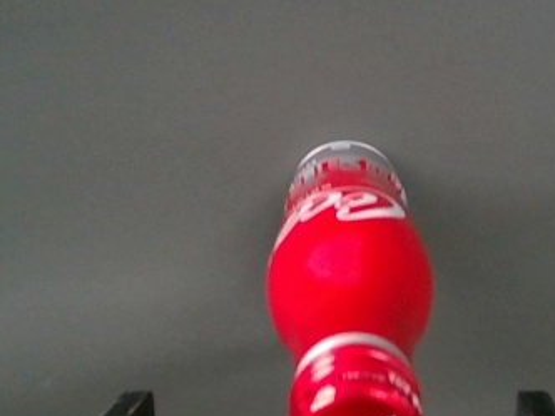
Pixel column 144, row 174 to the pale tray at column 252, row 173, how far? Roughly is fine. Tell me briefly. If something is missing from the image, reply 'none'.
none
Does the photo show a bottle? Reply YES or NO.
YES.
